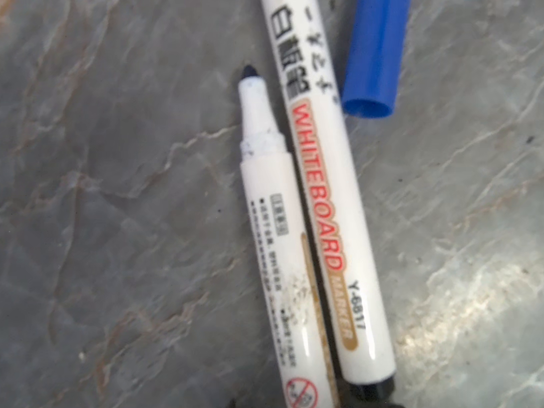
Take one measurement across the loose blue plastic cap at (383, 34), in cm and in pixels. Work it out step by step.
Actual size ≈ 1.3 cm
Edges: (352, 30), (405, 38)
Size in the image = sqrt((405 - 352)^2 + (38 - 30)^2) = 54 px
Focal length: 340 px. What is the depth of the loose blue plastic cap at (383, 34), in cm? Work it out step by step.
Distance = focal length * actual size / size in the image = 340 * 1.3 / 54 = 8.2 cm
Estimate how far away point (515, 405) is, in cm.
9.7
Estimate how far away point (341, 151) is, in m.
0.083
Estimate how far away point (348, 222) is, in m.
0.083
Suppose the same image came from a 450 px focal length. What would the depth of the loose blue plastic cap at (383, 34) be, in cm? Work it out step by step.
Distance = focal length * actual size / size in the image = 450 * 1.3 / 54 = 10.8 cm
